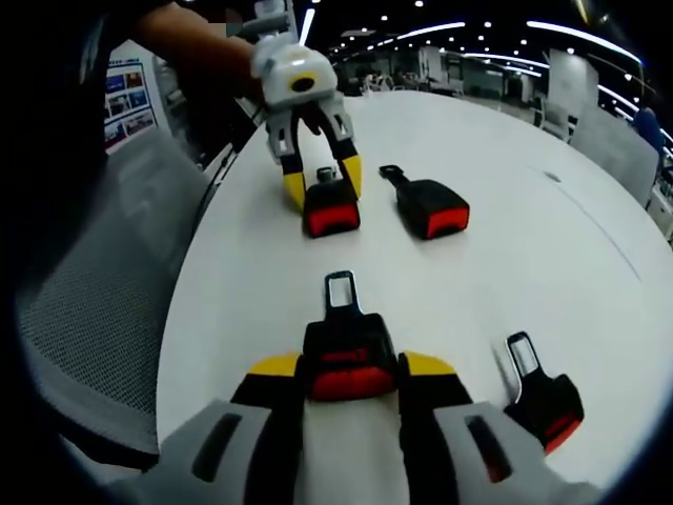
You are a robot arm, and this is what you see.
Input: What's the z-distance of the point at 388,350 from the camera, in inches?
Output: 4.2 in
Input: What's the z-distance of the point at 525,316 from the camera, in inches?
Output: 4.6 in
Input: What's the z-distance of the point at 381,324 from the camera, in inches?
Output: 4.8 in
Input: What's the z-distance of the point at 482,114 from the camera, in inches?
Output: 24.6 in
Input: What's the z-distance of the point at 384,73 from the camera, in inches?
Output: 170.2 in
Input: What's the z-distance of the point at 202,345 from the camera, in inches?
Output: 5.5 in
